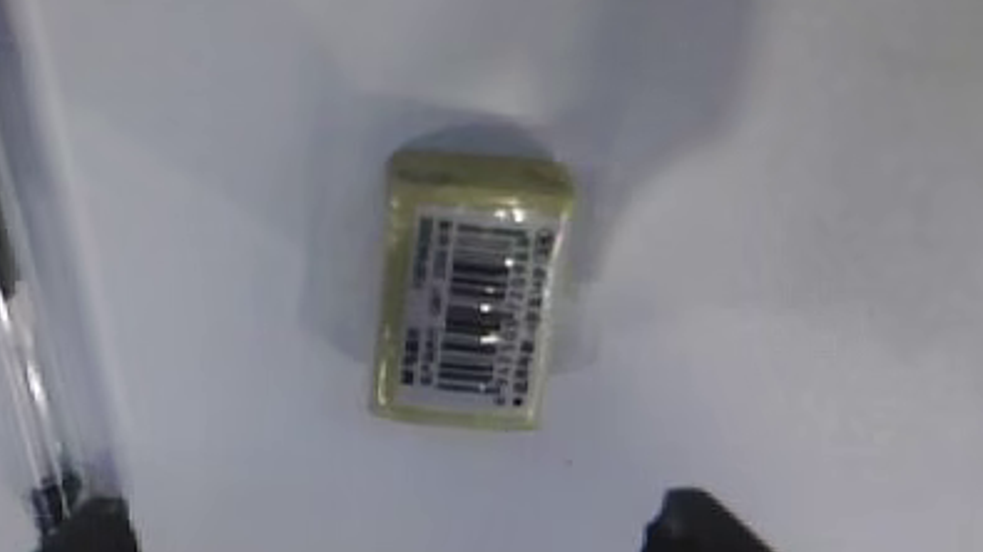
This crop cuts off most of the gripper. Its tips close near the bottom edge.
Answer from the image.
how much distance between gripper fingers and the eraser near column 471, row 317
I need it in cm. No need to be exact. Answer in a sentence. The gap from the gripper tips to the eraser near column 471, row 317 is around 3 centimetres.
